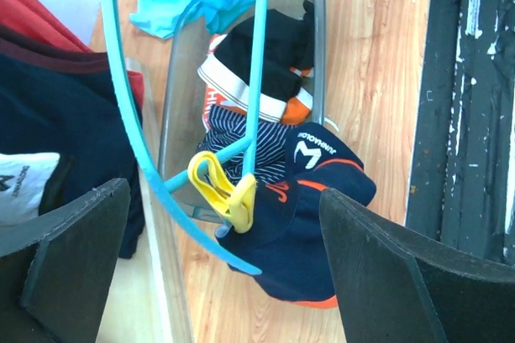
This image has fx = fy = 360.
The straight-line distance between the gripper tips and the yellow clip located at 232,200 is 3.3 centimetres.
